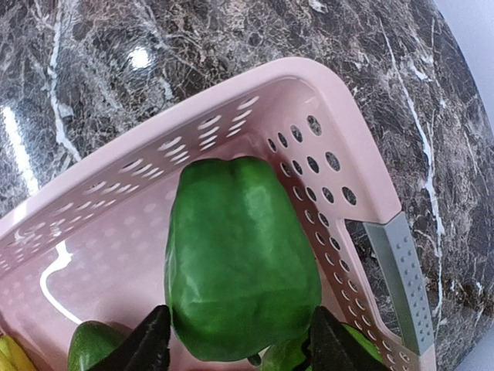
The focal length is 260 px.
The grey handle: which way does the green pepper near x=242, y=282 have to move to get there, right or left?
Right
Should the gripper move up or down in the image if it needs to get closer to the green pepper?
Up
